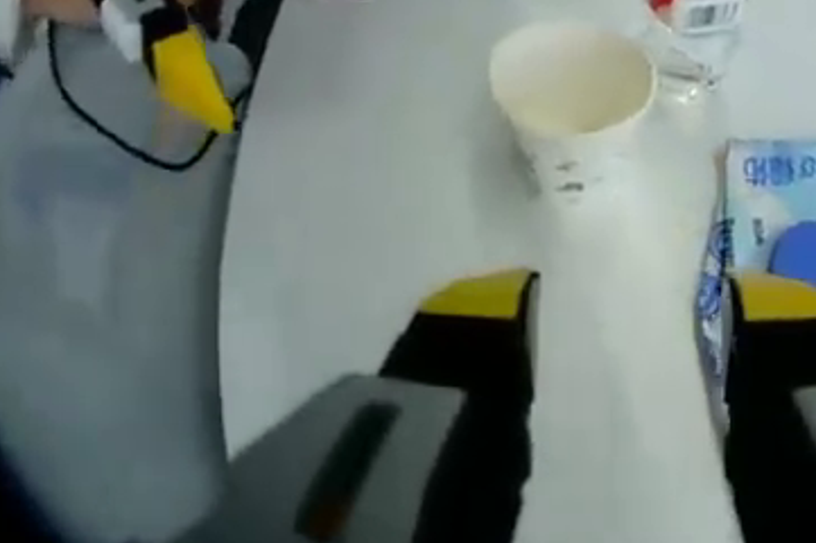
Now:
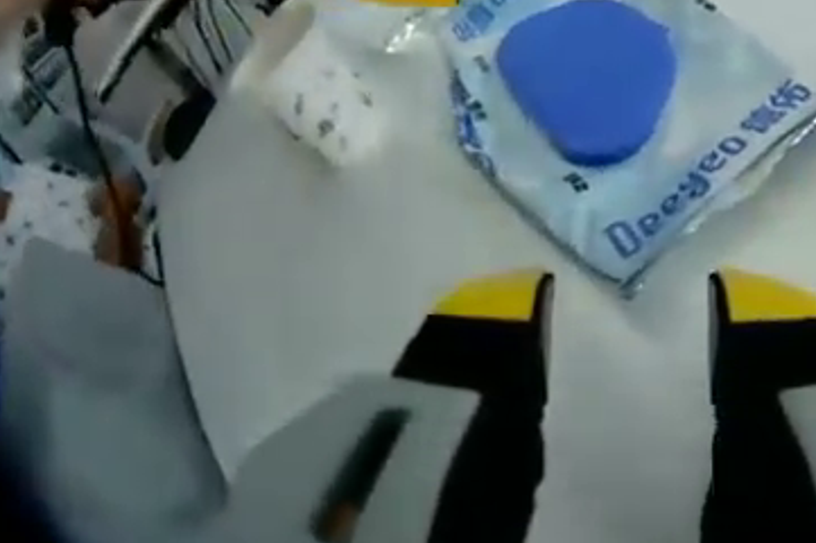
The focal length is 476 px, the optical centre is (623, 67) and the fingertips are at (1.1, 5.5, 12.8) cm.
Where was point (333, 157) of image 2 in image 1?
[547, 184]
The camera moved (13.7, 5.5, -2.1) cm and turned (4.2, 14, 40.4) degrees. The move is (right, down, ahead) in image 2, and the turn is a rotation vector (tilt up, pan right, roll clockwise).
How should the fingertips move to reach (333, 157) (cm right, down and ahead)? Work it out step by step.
In image 1: (547, 184)
Lens distortion: too large to triangulate
Depth by eye ≈ 23.3 cm
Right of the camera ≈ -16.7 cm
Down from the camera ≈ 5.2 cm
Offset = (right, down, depth) − fingertips = (-16.7, 5.2, 23.3) − (1.1, 5.5, 12.8) = (-17.8, -0.3, 10.5) cm
Between the fingers? no
